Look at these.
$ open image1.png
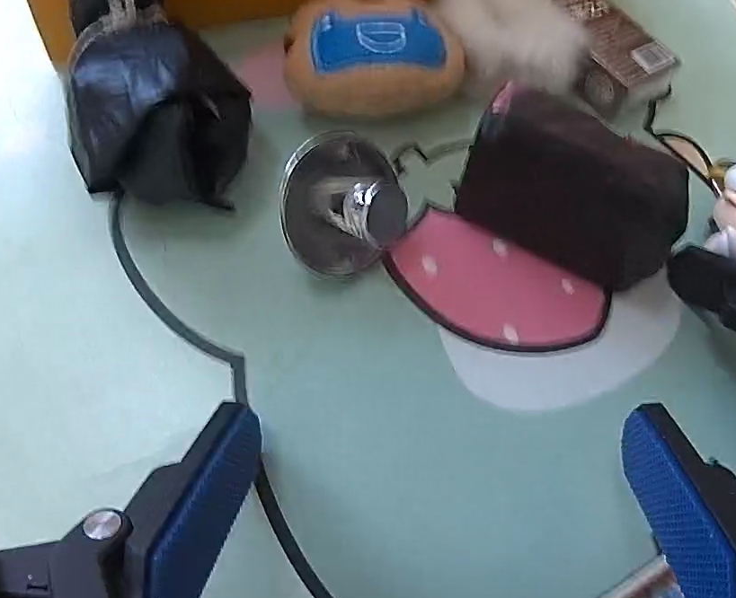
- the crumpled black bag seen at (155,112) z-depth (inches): 4.9
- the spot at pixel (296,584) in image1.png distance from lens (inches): 4.6
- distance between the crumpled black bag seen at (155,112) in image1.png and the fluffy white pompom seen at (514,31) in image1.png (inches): 4.6
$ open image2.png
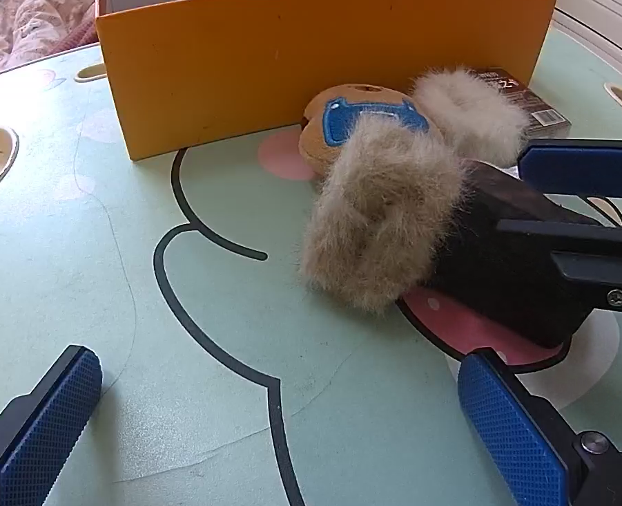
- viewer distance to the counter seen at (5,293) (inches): 4.8
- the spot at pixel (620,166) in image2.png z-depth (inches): 4.1
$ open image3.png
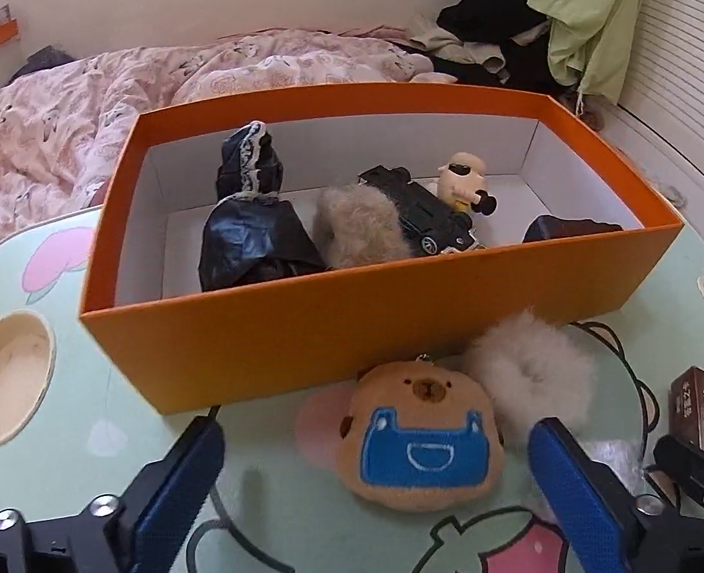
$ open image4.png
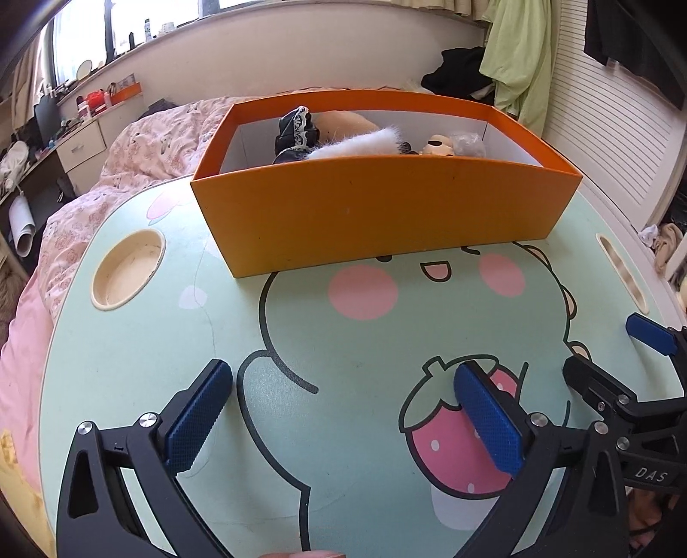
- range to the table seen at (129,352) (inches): 4.5
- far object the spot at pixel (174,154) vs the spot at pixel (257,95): spot at pixel (257,95)
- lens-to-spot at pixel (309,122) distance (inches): 5.9
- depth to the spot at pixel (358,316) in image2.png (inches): 5.1
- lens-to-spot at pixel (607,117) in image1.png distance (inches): 6.8
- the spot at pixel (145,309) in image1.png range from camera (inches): 5.7
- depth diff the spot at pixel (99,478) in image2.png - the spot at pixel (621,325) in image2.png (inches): -1.5
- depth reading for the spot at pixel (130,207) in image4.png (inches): 7.9
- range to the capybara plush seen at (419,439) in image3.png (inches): 4.3
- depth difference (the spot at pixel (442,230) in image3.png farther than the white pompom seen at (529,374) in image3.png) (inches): 2.1
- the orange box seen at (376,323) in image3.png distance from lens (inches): 4.9
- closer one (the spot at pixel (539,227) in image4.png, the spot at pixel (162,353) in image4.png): spot at pixel (162,353) in image4.png
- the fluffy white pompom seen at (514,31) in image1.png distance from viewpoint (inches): 6.5
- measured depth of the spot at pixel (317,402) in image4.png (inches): 4.2
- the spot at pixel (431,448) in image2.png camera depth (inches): 4.1
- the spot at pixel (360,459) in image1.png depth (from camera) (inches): 5.2
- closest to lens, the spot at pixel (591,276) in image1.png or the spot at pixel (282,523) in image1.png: spot at pixel (282,523) in image1.png
